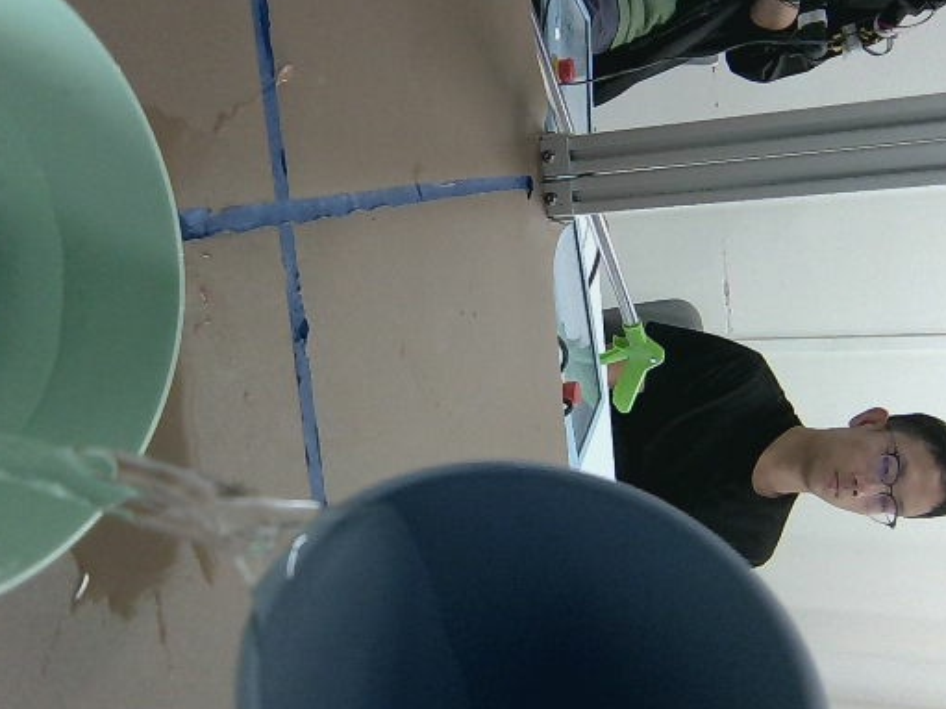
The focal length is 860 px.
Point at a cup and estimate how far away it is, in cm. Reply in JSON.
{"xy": [534, 626], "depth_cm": 17.6}
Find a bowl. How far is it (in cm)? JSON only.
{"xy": [147, 234], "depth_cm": 20.0}
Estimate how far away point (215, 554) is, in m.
0.28
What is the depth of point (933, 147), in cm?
55.7
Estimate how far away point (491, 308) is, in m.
0.55
